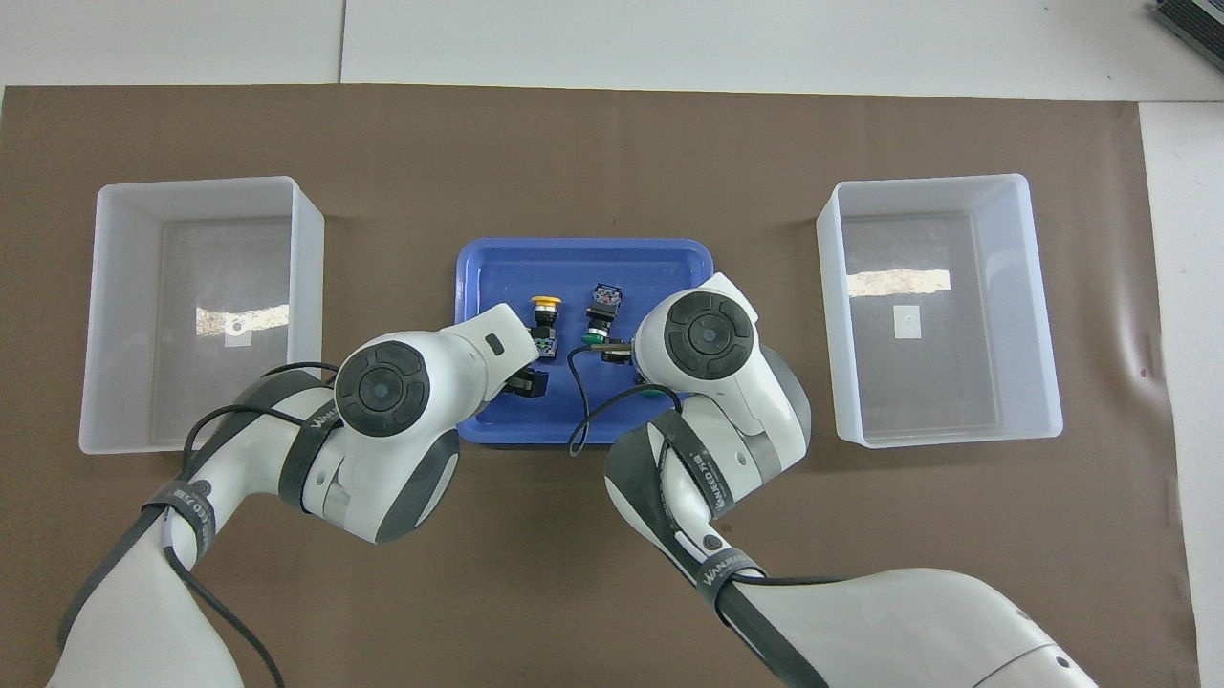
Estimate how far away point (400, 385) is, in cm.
48.6
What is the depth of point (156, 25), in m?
0.944
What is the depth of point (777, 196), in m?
0.916
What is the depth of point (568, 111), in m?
0.926
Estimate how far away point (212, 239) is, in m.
0.894
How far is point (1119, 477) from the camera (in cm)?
85.9
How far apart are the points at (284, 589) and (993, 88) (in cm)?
117.7
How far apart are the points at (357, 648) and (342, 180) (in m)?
0.615
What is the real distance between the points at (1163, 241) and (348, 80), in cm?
115.5
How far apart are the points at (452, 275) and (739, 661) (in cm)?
62.1
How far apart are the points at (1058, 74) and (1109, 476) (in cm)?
56.7
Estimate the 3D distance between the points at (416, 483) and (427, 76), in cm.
64.5
